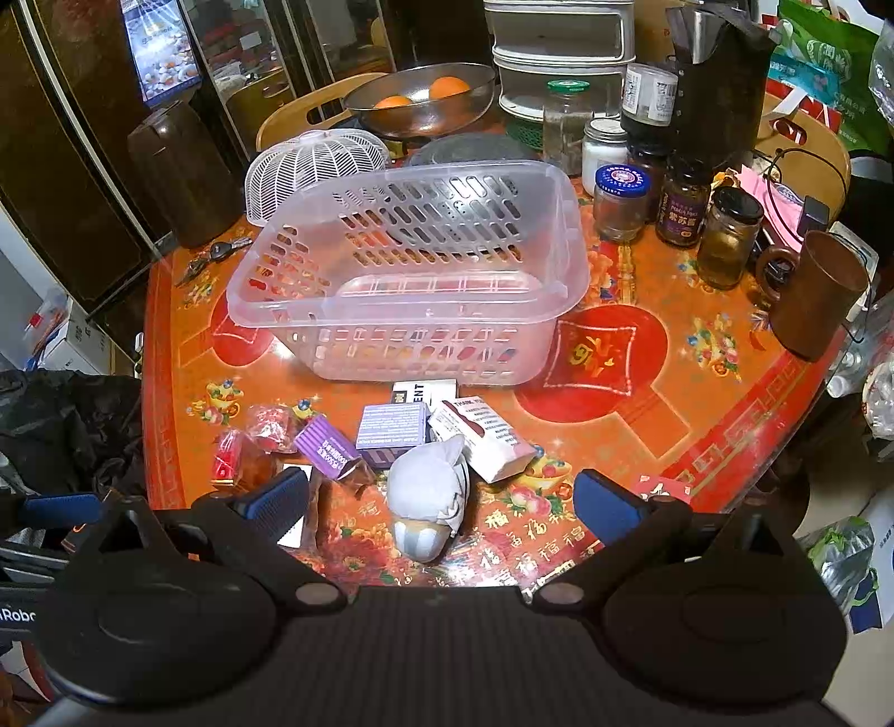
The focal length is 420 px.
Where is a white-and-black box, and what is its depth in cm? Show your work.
Location: (422, 392)
Opposite edges: (391, 395), (456, 395)
Size in pixels = 456 - 391 = 65 px
Real size ~ 5.8 cm
Depth = focal length * real size / size in pixels = 420 * 5.8 / 65 = 37.5 cm
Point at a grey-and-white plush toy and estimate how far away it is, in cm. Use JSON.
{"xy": [430, 503], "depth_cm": 25.9}
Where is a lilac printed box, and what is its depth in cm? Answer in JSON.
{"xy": [390, 428], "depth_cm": 32.1}
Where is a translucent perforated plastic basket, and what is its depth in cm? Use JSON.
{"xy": [565, 235], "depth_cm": 28.6}
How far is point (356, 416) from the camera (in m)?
0.386
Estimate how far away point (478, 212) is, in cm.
40.2
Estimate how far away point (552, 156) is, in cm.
53.9
